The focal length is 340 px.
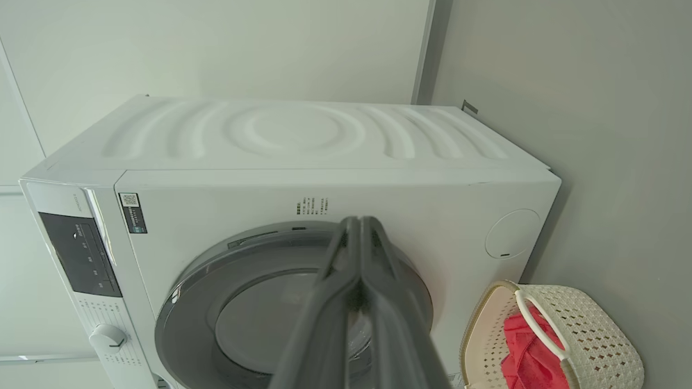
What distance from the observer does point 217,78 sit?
99.2 centimetres

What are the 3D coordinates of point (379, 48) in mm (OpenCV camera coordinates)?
(96, -413, 1020)

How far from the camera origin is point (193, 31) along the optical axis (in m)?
0.92

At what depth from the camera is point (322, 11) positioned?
95.6 centimetres

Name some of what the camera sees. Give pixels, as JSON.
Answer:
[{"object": "machine", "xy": [321, 148]}]

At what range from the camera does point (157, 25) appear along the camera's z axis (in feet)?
2.90

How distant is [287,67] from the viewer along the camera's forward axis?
1007 mm

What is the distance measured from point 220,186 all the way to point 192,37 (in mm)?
691

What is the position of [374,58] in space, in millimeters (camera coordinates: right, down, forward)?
(81, -391, 1028)

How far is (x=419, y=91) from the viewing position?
1.08m

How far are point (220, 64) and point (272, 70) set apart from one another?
140mm

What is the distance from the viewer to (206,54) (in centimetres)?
95.2

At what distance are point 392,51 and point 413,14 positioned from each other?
109 mm

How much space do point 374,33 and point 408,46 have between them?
11.0 centimetres

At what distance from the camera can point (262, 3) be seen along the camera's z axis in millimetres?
926
